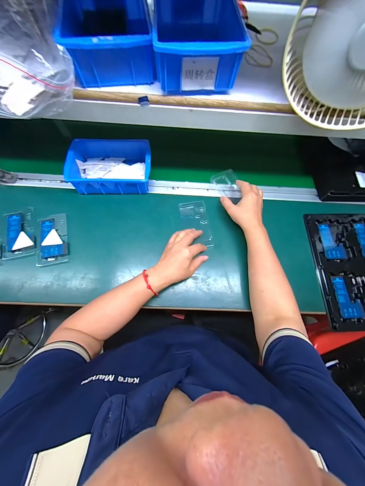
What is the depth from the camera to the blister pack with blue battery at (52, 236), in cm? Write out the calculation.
Edges: (50, 216), (53, 264)
Physical span across the view ≈ 11.9 cm
Apparent span = √((53 − 50)² + (264 − 216)²) = 48 px
Focal length ≈ 190 px
Depth = focal length × physical span ÷ apparent span = 190 × 11.9 ÷ 48 = 47.1 cm
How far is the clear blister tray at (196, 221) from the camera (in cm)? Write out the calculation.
Edges: (196, 201), (207, 248)
Physical span across the view ≈ 12.5 cm
Apparent span = √((207 − 196)² + (248 − 201)²) = 48 px
Depth = focal length × physical span ÷ apparent span = 190 × 12.5 ÷ 48 = 49.5 cm
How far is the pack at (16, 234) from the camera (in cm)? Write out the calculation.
Edges: (18, 211), (18, 258)
Physical span across the view ≈ 11.5 cm
Apparent span = 258 − 211 = 47 px
Depth = focal length × physical span ÷ apparent span = 190 × 11.5 ÷ 47 = 46.5 cm
